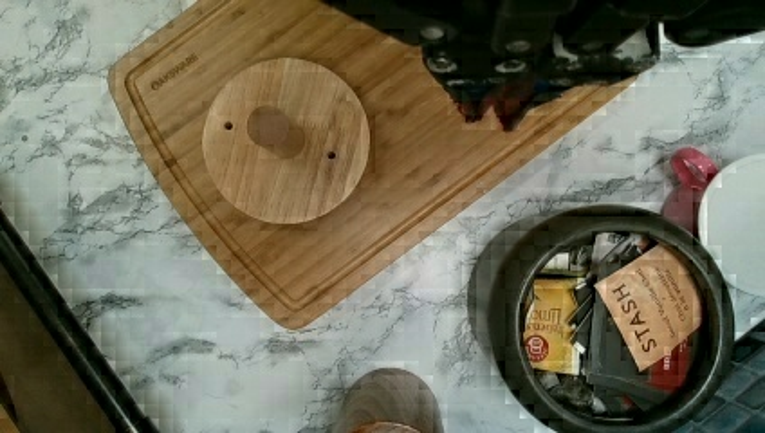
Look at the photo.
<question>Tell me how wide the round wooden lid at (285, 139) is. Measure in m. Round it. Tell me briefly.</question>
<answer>Just about 0.14 m.</answer>
